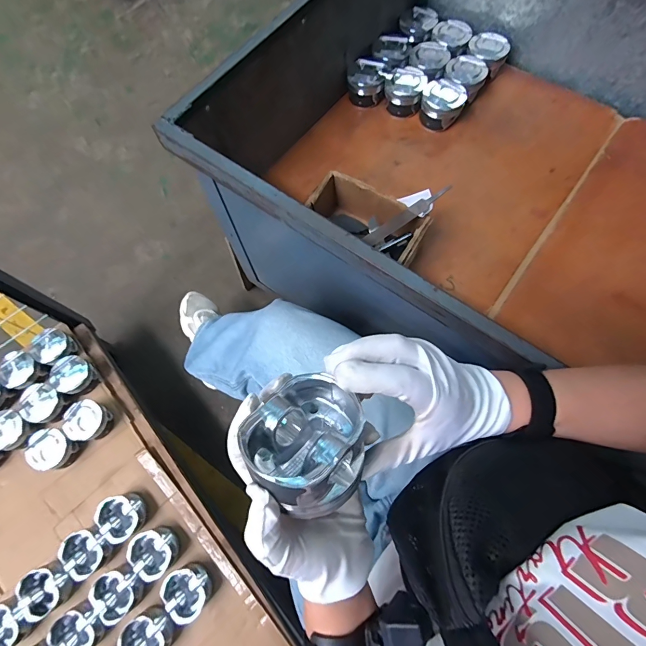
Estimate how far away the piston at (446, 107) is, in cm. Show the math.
Opposite edges: (442, 77), (442, 131)
Real size ~ 10.9 cm
Size in pixels = 131 - 77 = 54 px
Focal length ~ 370 px
Distance from the camera = focal length * real size / size in pixels = 370 * 10.9 / 54 = 74.7 cm
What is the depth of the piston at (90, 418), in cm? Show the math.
Opposite edges: (61, 420), (113, 420)
Real size ~ 11.8 cm
Size in pixels = 113 - 61 = 52 px
Distance from the camera = focal length * real size / size in pixels = 370 * 11.8 / 52 = 84.0 cm
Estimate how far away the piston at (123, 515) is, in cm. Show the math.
Opposite edges: (93, 517), (146, 517)
Real size ~ 11.0 cm
Size in pixels = 146 - 93 = 53 px
Distance from the camera = focal length * real size / size in pixels = 370 * 11.0 / 53 = 76.8 cm
